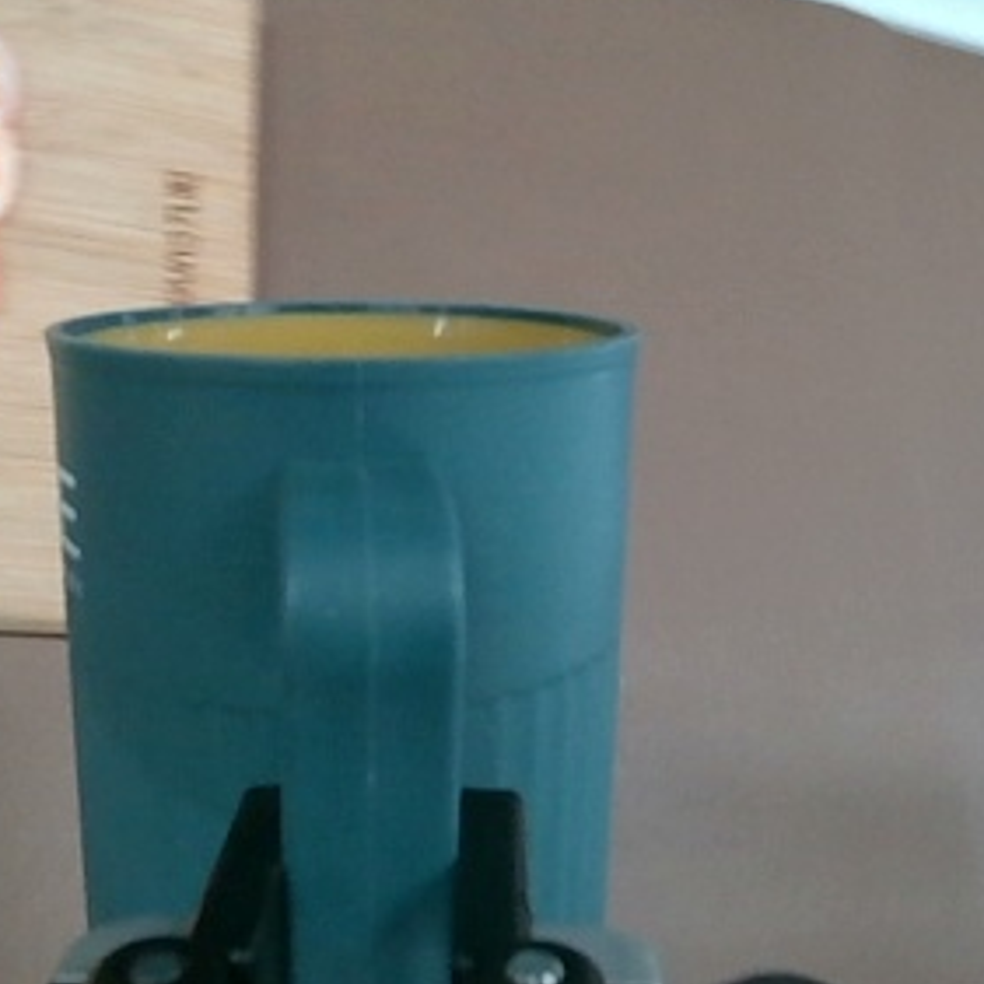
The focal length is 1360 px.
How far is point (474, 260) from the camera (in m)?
0.51
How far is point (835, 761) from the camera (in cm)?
48.3
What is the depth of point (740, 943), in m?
0.44
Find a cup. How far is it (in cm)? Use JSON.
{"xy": [348, 607], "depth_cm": 13.0}
